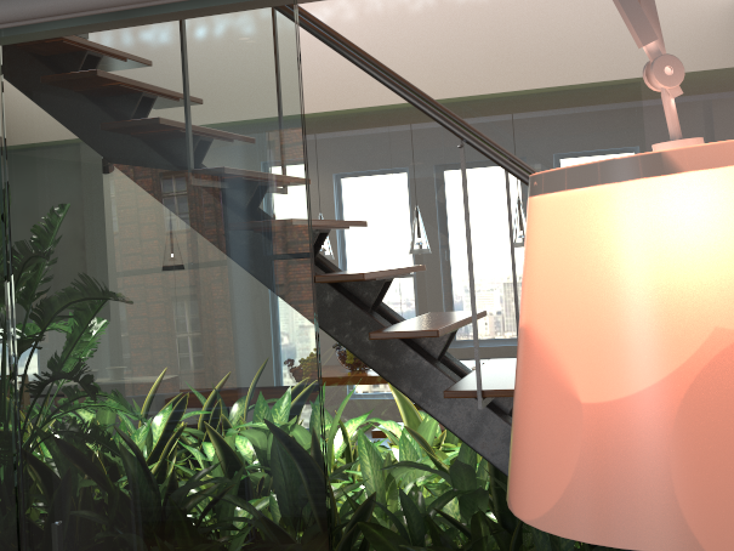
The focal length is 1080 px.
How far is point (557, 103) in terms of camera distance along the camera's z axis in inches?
198

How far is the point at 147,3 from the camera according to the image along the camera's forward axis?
2843 mm

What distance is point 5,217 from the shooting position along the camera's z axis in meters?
3.03

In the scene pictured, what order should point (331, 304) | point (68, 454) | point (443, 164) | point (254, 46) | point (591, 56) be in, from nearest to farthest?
point (254, 46), point (68, 454), point (331, 304), point (591, 56), point (443, 164)

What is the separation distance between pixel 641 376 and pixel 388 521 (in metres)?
3.22

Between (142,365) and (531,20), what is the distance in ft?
9.14

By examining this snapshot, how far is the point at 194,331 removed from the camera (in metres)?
2.88

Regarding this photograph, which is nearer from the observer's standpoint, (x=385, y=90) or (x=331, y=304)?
(x=331, y=304)

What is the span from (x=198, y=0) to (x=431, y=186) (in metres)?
2.51

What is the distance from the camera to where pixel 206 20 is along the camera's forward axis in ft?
9.30

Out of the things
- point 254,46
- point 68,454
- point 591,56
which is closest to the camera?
point 254,46

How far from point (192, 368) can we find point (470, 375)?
34.0 inches

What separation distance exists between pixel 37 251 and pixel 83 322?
245mm

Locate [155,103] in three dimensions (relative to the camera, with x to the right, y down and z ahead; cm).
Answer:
(-57, -47, 288)

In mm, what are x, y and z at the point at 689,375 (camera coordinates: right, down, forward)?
(194, 60, 664)

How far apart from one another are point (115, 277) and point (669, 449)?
244 centimetres

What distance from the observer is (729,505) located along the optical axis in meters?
0.64

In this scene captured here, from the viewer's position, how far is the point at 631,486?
2.22 ft

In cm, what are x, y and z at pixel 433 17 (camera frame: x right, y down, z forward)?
(32, -122, 502)

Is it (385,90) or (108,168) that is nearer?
(108,168)

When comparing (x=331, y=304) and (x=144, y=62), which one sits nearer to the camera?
(x=144, y=62)

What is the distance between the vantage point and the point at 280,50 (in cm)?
278

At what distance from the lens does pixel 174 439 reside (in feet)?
9.53
